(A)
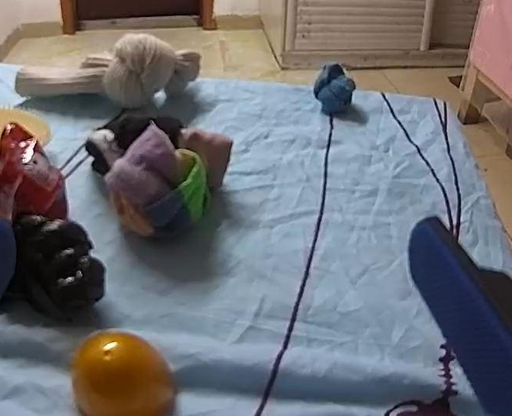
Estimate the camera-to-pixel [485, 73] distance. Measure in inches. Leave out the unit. 63.2
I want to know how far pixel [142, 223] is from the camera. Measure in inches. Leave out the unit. 9.7
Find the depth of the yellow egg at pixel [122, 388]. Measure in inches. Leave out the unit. 6.4
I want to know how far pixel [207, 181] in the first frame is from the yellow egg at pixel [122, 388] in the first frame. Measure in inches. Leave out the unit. 5.7
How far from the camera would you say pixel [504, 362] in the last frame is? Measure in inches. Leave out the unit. 3.0
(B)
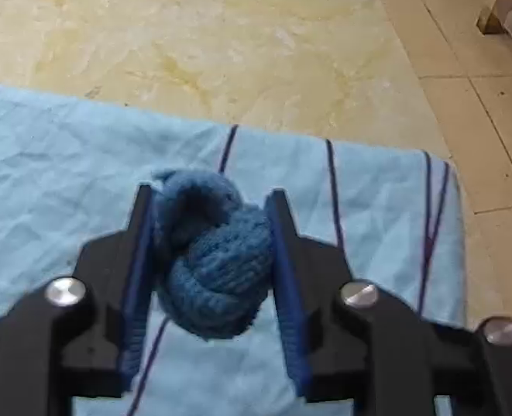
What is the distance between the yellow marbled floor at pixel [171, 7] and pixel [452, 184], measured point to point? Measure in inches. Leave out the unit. 60.1
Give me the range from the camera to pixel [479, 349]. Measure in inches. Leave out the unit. 2.9
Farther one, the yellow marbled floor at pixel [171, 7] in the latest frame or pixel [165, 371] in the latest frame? yellow marbled floor at pixel [171, 7] in the latest frame
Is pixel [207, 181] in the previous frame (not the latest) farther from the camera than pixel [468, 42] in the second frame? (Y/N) N
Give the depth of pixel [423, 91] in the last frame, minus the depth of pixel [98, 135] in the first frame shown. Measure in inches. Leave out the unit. 42.3
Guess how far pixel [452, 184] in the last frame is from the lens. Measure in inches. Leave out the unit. 8.5
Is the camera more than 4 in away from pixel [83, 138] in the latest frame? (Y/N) Y
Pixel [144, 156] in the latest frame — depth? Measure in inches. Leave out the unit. 8.3
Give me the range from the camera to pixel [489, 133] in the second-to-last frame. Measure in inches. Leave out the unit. 70.2
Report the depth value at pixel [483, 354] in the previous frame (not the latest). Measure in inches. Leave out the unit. 3.3
